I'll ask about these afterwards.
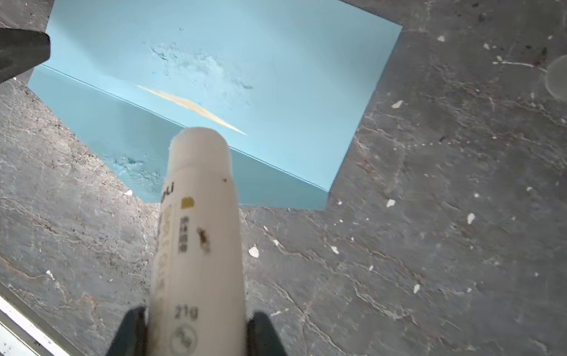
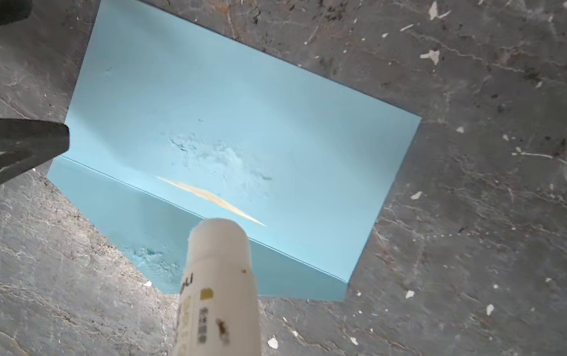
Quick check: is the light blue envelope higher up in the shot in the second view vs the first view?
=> No
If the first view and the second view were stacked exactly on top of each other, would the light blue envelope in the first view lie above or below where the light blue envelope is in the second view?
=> Above
